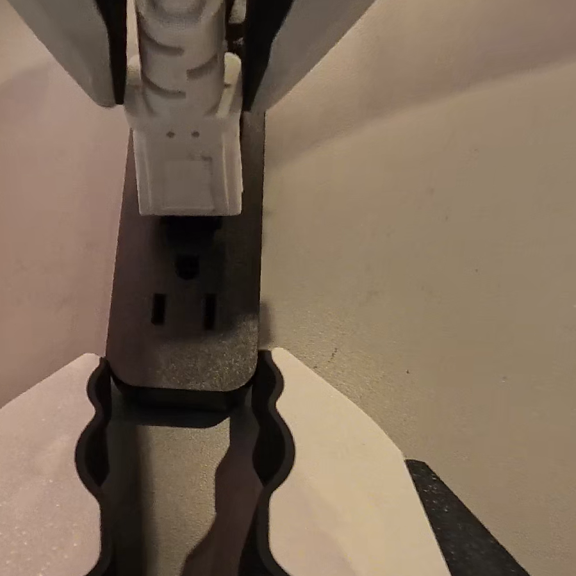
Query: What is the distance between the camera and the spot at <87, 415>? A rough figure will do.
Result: 4in
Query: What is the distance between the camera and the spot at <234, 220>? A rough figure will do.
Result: 6in
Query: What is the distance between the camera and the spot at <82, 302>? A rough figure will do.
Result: 6in
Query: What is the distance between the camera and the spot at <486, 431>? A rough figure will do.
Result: 6in
